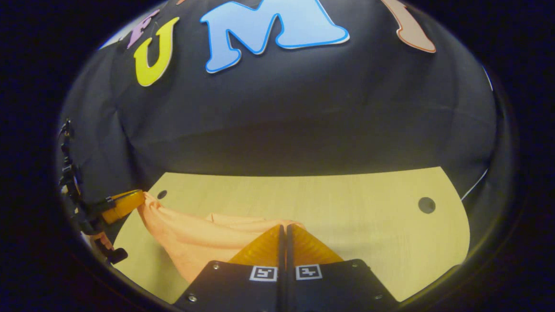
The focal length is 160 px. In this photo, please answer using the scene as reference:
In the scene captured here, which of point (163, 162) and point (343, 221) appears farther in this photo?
point (163, 162)

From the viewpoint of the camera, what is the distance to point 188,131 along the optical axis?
432mm

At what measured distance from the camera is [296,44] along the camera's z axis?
0.232 m

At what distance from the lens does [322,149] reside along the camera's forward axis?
36.6 cm

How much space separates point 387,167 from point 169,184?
30.43 inches

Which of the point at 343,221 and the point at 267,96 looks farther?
the point at 267,96

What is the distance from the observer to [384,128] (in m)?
0.291

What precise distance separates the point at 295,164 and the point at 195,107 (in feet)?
1.127

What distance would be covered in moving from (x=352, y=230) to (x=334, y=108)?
28.8cm

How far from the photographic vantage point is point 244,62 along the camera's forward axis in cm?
28.3

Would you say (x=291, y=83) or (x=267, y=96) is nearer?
(x=291, y=83)

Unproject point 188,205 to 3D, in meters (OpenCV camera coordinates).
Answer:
(-0.271, 0.167, 0.385)

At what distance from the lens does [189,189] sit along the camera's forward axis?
454 millimetres

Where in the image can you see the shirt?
(192, 233)

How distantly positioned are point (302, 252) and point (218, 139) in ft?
1.316

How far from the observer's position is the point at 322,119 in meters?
0.320

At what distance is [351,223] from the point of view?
253 mm

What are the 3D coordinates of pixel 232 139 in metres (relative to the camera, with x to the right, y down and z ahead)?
(-0.123, -0.051, 0.405)
